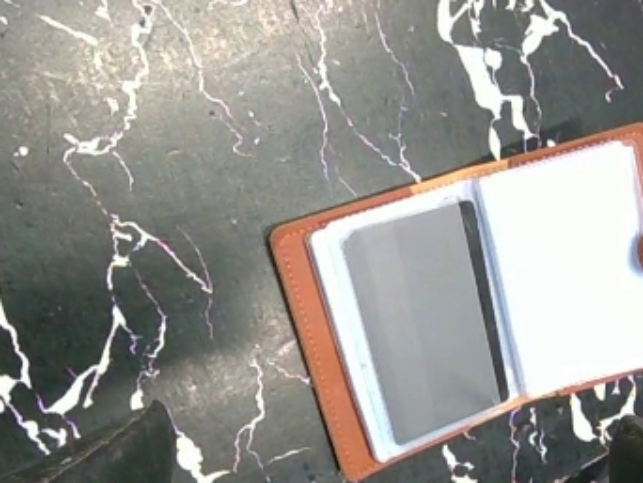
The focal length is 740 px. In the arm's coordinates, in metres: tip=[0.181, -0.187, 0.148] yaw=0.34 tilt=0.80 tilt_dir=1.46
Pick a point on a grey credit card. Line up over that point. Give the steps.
Grey credit card: pixel (420, 280)
Where the gripper would land: (243, 327)
Error right in the image ~ 0.065 m
Error up in the image ~ 0.016 m
Image right, in the arm's axes = (cos(yaw), sin(yaw)) = (cos(0.34), sin(0.34)) = (0.943, 0.333)
Image up, in the arm's axes = (-sin(yaw), cos(yaw)) = (-0.333, 0.943)
Move = error right * image right + error up * image up = 0.065 * (0.943, 0.333) + 0.016 * (-0.333, 0.943) = (0.056, 0.037) m
Target = tip + move = (0.181, -0.187) + (0.056, 0.037) = (0.237, -0.150) m
Length of the move = sqrt(0.056**2 + 0.037**2) = 0.067 m
Lined up already (within 0.02 m)? 0.067 >= 0.02, so no
